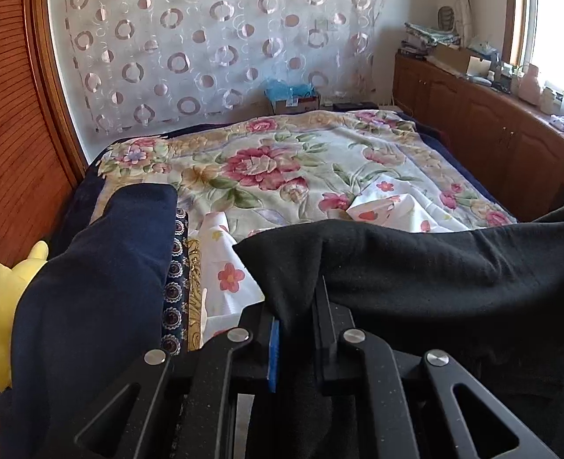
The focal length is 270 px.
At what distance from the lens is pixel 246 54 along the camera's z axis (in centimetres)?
148.3

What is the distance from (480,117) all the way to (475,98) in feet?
0.374

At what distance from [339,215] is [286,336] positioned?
58.8cm

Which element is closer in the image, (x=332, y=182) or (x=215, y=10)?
(x=332, y=182)

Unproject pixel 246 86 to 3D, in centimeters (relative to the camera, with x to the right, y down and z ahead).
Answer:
(-24.8, -94.9, 163.3)

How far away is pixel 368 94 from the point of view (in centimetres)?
178.8

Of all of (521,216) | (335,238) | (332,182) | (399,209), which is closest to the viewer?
(335,238)

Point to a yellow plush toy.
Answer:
(0,295)

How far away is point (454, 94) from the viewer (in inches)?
48.52

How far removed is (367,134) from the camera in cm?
99.0

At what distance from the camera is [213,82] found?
156.5 cm

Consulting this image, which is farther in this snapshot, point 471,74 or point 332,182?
point 471,74

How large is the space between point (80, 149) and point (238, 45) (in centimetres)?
141.2

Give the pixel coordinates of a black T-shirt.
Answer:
(458, 264)

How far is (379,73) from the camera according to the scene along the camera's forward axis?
171.2cm

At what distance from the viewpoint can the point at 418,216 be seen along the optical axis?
0.522 meters

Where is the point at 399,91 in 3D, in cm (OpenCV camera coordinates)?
(89.8, -105.8, 175.8)

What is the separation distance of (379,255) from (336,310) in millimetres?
54

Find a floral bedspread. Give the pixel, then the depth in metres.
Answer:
(313, 168), 0.827 metres

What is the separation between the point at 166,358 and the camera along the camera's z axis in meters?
0.069
